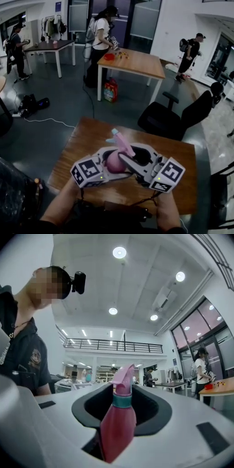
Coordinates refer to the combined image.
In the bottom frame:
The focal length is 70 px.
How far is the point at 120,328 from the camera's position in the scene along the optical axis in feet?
13.24

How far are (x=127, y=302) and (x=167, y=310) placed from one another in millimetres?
2470

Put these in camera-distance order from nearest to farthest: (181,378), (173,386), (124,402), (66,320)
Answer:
(124,402), (173,386), (181,378), (66,320)

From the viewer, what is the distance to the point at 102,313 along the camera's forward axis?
3.88 m

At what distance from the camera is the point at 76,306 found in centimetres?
325.2

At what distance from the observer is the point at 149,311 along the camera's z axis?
342.0cm

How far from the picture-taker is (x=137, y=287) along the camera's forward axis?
7.883ft

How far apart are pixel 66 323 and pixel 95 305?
2133 millimetres

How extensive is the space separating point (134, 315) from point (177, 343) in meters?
3.17

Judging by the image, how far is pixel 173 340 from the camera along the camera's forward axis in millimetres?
3460

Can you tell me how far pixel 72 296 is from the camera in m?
2.73

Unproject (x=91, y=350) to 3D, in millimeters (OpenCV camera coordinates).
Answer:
(-1362, -34, 3622)

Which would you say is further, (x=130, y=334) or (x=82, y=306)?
(x=130, y=334)

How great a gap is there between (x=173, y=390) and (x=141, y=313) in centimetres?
409.3

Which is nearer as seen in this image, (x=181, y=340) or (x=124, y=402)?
(x=124, y=402)

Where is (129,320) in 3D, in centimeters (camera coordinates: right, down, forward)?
(75.1, -191.3, 412.5)

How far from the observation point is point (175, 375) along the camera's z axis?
300.3 centimetres
